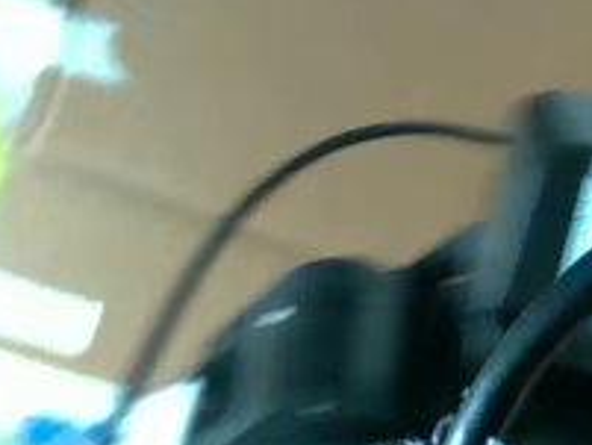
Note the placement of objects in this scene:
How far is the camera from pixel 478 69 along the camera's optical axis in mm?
915

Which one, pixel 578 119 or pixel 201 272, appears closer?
pixel 578 119

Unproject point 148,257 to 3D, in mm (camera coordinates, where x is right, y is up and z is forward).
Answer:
(-138, -33, 957)

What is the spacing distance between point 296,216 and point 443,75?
7.85 inches

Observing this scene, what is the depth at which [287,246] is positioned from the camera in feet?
3.125

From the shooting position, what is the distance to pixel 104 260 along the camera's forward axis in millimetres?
958

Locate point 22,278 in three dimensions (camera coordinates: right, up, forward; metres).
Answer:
(-0.258, -0.052, 0.963)

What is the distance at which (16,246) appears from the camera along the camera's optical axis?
3.140ft

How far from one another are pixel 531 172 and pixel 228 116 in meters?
0.712

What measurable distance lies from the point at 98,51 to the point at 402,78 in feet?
0.937

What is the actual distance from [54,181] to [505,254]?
2.481 ft

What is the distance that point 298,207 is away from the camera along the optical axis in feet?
3.100

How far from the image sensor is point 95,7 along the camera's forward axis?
0.910 metres

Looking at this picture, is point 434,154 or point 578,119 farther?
point 434,154

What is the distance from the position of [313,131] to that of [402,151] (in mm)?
88

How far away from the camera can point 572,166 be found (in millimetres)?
225

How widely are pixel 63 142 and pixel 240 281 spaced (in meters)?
0.212

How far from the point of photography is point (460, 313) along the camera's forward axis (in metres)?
0.285

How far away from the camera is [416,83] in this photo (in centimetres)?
91.9

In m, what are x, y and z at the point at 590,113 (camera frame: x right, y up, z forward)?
(0.078, 0.029, 0.245)

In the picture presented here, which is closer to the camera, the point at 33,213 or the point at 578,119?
the point at 578,119
